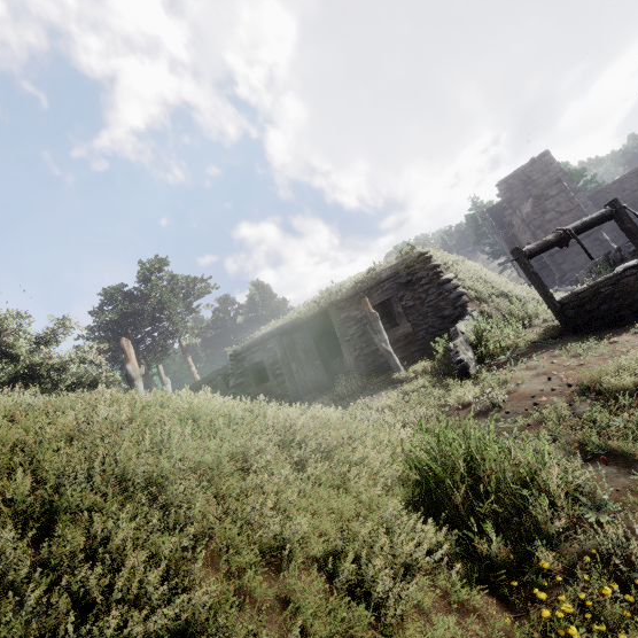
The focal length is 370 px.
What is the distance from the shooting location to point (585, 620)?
6.97 feet

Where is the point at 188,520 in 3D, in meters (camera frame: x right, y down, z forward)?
(-0.72, 1.11, 2.03)

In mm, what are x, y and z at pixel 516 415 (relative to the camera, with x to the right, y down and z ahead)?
(2439, 1201, 4691)

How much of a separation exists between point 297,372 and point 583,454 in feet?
33.5

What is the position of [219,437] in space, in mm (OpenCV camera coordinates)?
(-719, 854, 2630)

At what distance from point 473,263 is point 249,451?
40.8ft

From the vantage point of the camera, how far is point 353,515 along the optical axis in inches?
104

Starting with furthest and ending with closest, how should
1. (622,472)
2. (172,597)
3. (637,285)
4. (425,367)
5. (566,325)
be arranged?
1. (425,367)
2. (566,325)
3. (637,285)
4. (622,472)
5. (172,597)

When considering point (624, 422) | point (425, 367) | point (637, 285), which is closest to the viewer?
point (624, 422)

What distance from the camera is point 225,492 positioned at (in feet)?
7.37

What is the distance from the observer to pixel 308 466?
294 centimetres

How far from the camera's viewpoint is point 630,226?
732 centimetres

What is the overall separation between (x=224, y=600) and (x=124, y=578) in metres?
0.51

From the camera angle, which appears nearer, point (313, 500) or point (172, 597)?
point (172, 597)

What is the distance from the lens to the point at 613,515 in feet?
8.76

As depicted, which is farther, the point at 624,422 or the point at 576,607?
the point at 624,422

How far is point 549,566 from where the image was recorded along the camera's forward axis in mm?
2383

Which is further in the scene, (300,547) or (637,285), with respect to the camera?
(637,285)

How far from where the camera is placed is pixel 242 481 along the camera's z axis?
245cm

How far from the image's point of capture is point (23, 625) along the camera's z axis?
1.32 m

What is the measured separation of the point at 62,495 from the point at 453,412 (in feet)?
16.9

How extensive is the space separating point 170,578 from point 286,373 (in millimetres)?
11458

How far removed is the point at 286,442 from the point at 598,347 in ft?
17.2
